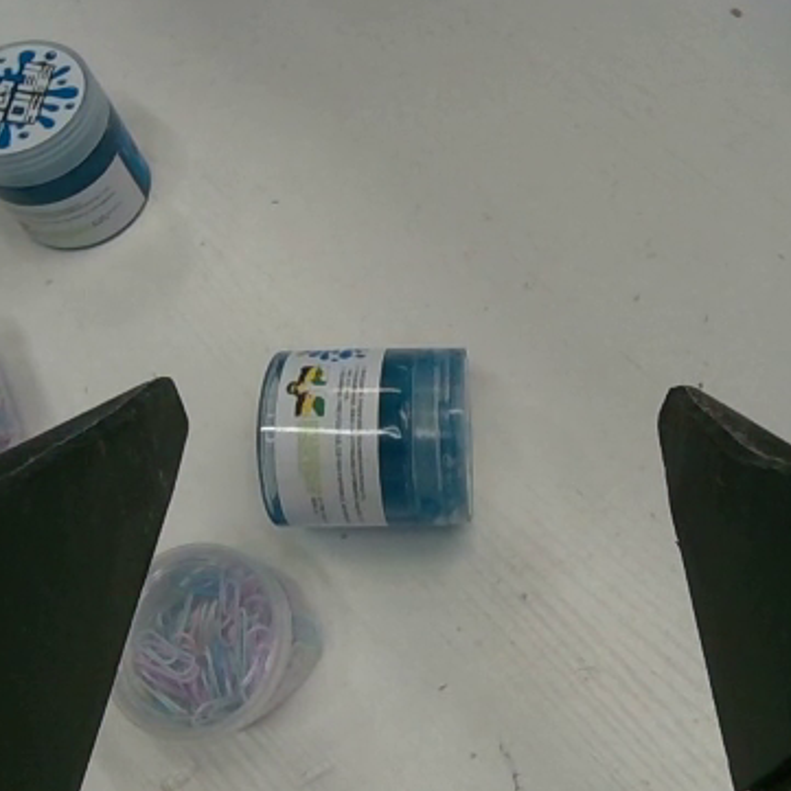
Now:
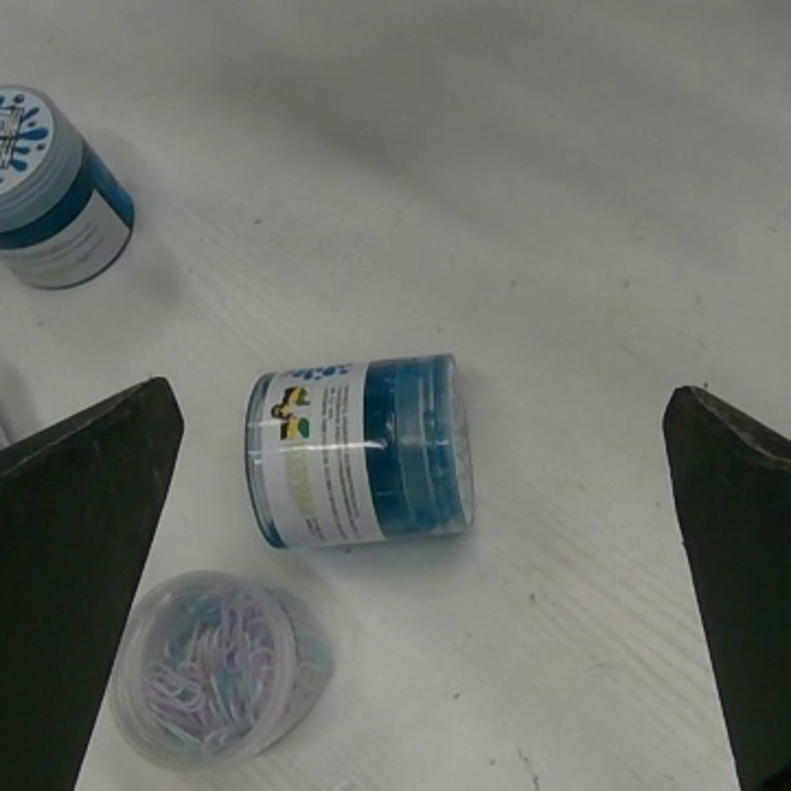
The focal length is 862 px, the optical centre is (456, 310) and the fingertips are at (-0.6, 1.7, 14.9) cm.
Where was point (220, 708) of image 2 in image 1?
[212, 682]
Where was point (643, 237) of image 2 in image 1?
[655, 254]
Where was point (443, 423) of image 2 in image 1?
[456, 415]
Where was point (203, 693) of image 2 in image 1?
[196, 665]
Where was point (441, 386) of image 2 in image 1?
[456, 379]
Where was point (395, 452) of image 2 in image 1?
[407, 439]
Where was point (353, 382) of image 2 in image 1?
[370, 366]
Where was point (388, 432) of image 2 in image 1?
[402, 420]
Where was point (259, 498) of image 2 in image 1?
[267, 474]
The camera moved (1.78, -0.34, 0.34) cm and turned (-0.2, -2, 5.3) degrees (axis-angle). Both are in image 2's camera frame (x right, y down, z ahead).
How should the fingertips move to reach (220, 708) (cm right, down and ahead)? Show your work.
In image 1: (212, 682)
Lens distortion: small
Without the rotation = (212, 682) rotated by (0.2, 2, -5.3) degrees = (279, 695)
Disparity in x = 279 - 220 = 59 px
Pixels from centre = 279 - 456 = -177 px
Depth = (focal length * move right - pixels from centre * move ahead) / disparity = (862 * 1.78 - (-177) * 0.34) / 59 = (1534.36 - (-60.18)) / 59 = 1594.54 / 59 = 27.0 cm
Right of the camera ~ -7.5 cm
Down from the camera ~ 12.6 cm
Offset = (right, down, depth) - fingertips = (-7.5, 12.6, 27.0) - (-0.6, 1.7, 14.9) = (-6.9, 10.9, 12.1) cm
Between the fingers? no
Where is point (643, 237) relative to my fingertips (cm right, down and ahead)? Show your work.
In image 1: (655, 254)
Lens distortion: small
Without the rotation = (655, 254) rotated by (0.2, 2, -5.3) degrees = (681, 231)
Disparity in x = 681 - 643 = 38 px
Pixels from centre = 681 - 456 = 225 px
Depth = (focal length * move right - pixels from centre * move ahead) / disparity = (862 * 1.78 - 225 * 0.34) / 38 = (1534.36 - 76.5) / 38 = 1457.86 / 38 = 38.4 cm
Right of the camera = (x - centre x) * depth / focal length = (643 - 456) * 38.4 / 862 = 8.3 cm
Down from the camera = (y - centre y) * depth / focal length = (237 - 310) * 38.4 / 862 = -3.3 cm
Offset = (right, down, depth) - fingertips = (8.3, -3.3, 38.4) - (-0.6, 1.7, 14.9) = (8.9, -5.0, 23.5) cm
Between the fingers? no
